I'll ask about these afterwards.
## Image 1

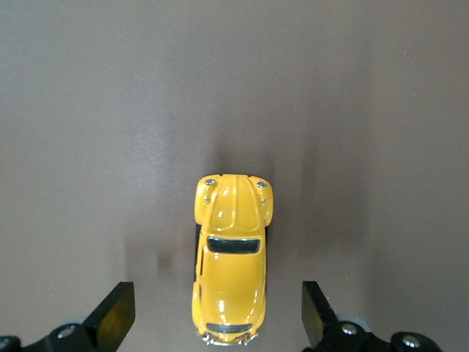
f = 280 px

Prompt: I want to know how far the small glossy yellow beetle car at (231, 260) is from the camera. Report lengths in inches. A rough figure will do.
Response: 6 inches

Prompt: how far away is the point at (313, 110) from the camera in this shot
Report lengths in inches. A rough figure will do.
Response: 7 inches

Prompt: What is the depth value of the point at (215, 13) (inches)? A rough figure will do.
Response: 7 inches

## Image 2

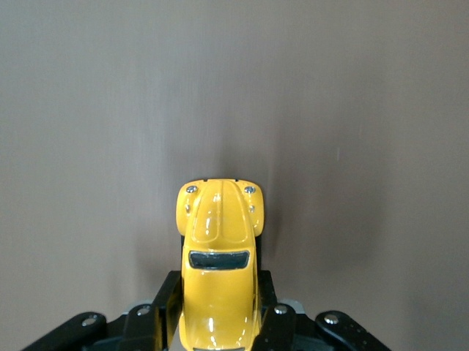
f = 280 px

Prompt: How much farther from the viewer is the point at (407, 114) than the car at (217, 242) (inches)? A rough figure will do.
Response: 1 inch

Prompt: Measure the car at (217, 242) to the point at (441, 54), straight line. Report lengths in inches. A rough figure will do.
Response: 6 inches

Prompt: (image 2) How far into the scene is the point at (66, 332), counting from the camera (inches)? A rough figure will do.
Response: 4 inches

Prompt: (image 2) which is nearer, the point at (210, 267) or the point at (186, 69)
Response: the point at (210, 267)

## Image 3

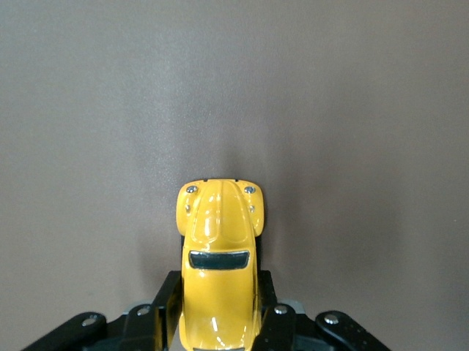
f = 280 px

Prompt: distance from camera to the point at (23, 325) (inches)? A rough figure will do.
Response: 7 inches

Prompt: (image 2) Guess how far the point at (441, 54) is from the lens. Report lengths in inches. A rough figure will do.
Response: 6 inches

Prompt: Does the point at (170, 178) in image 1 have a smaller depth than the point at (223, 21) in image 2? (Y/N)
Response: N

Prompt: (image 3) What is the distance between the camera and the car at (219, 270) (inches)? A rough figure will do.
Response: 5 inches

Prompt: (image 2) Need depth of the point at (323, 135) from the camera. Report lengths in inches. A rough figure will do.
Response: 6 inches

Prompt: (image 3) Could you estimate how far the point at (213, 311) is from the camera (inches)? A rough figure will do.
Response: 5 inches

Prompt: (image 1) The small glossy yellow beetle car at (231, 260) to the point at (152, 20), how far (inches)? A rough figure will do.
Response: 6 inches

